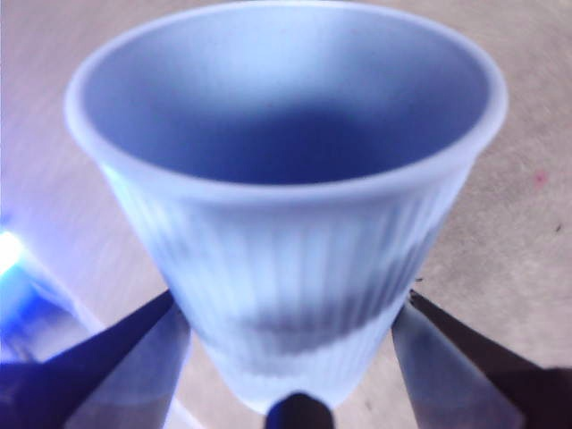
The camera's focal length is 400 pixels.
<question>How far does the camera sit from the spot at (256, 181)?
[A] 26.0 cm
[B] 13.7 cm</question>
<answer>B</answer>
<question>How far away does the spot at (333, 327) sit from the point where this was shot?
[A] 16.0 cm
[B] 8.8 cm
[C] 29.1 cm
[D] 4.9 cm</question>
<answer>B</answer>
<question>Out of the spot at (364, 38) and the spot at (507, 267), which one is the farther away?
[A] the spot at (364, 38)
[B] the spot at (507, 267)</question>
<answer>B</answer>
<question>Estimate how far from the lens the spot at (4, 257) is.
[A] 9.2 cm
[B] 19.0 cm</question>
<answer>B</answer>
<question>The spot at (141, 64) and the spot at (248, 137): which of them is farther from the lens?
[A] the spot at (248, 137)
[B] the spot at (141, 64)</question>
<answer>A</answer>
